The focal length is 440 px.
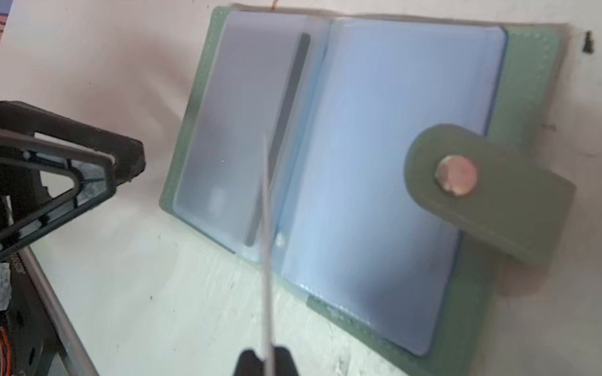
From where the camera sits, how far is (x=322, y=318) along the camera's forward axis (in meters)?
0.172

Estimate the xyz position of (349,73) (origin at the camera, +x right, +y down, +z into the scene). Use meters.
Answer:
(0.017, -0.040, 0.162)

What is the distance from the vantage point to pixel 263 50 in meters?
0.188

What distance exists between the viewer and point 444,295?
0.453 feet

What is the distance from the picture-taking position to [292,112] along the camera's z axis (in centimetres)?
17.5

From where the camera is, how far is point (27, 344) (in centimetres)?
29.7

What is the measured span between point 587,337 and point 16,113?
0.238m

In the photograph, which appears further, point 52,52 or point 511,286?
point 52,52

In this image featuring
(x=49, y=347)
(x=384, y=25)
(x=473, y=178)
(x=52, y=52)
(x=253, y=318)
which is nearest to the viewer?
(x=473, y=178)

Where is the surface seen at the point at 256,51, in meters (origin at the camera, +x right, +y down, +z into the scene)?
(-0.021, -0.058, 0.190)

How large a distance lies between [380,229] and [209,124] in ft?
0.318

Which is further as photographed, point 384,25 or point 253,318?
point 253,318

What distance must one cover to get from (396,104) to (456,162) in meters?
0.045

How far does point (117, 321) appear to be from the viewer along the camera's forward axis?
0.254 meters

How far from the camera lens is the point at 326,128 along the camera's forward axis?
16.6cm

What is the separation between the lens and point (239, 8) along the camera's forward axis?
22.0 cm

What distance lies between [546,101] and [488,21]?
32mm

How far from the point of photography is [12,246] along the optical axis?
0.165 m

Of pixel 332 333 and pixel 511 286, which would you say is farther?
pixel 332 333

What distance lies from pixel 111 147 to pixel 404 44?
0.145 meters

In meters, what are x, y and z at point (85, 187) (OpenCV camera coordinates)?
(-0.087, -0.001, 0.170)

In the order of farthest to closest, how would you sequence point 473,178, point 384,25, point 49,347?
point 49,347 → point 384,25 → point 473,178

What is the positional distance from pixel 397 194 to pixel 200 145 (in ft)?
0.332
